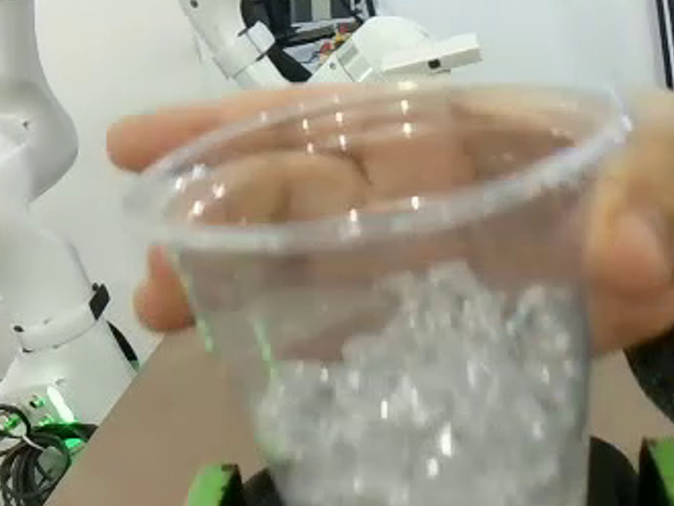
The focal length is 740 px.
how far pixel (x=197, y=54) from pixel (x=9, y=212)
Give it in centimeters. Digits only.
104.1
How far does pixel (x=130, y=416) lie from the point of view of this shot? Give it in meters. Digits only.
0.623
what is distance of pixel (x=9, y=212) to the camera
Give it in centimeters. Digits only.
71.4
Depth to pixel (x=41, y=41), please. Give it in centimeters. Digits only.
170.2
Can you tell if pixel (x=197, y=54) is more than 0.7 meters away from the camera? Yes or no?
yes
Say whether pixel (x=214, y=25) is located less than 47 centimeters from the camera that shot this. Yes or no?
no
